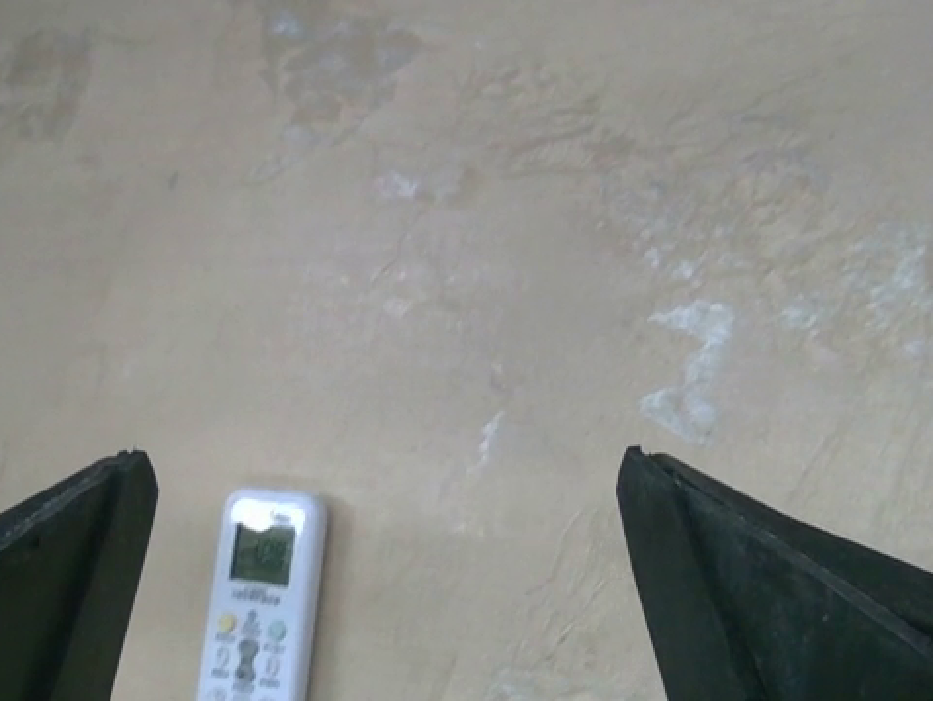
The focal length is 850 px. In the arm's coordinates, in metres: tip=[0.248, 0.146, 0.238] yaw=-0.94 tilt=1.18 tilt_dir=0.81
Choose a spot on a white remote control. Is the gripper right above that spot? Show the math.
White remote control: at (268, 560)
Spot straight below the gripper: (608, 544)
Error right in the image ≈ -0.144 m
Error up in the image ≈ -0.005 m
Image right, in the arm's axes = (cos(yaw), sin(yaw)) = (cos(-0.94), sin(-0.94)) = (0.590, -0.808)
Image up, in the arm's axes = (-sin(yaw), cos(yaw)) = (0.808, 0.590)
Move = error right × image right + error up × image up = -0.144 × (0.590, -0.808) + (-0.005) × (0.808, 0.590) = (-0.089, 0.113) m
Target = tip + move = (0.248, 0.146) + (-0.089, 0.113) = (0.159, 0.259) m
Distance to move = √((-0.089)² + 0.113²) = 0.144 m
Lined up (within 0.02 m)? 0.144 ≥ 0.02, so no
